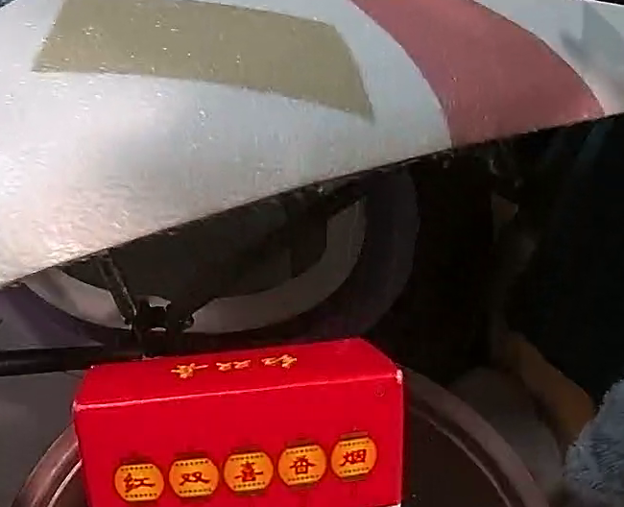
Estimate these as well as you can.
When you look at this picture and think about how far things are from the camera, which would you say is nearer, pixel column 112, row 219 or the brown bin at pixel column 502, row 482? pixel column 112, row 219
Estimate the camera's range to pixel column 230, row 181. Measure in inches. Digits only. 5.1
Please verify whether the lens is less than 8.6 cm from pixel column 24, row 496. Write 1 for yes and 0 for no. 0
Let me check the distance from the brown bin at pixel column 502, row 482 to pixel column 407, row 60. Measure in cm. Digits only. 20.1
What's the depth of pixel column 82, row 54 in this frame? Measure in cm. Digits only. 14.1
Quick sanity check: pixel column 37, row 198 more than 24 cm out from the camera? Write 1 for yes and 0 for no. 0
